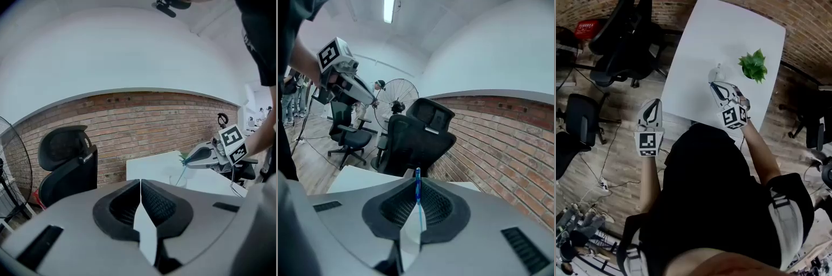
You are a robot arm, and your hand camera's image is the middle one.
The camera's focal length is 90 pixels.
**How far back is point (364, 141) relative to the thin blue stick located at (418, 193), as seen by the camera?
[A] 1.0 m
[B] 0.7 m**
A

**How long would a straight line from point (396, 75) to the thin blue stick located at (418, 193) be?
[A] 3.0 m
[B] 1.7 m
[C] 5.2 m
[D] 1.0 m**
A

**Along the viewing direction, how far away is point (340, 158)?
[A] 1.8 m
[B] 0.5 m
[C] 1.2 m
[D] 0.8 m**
C

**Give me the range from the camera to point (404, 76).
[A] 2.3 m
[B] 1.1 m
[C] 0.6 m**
A

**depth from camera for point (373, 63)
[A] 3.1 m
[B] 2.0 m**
B

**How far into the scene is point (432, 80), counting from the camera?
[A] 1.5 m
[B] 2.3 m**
A

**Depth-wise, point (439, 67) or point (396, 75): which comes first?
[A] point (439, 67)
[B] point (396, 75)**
A

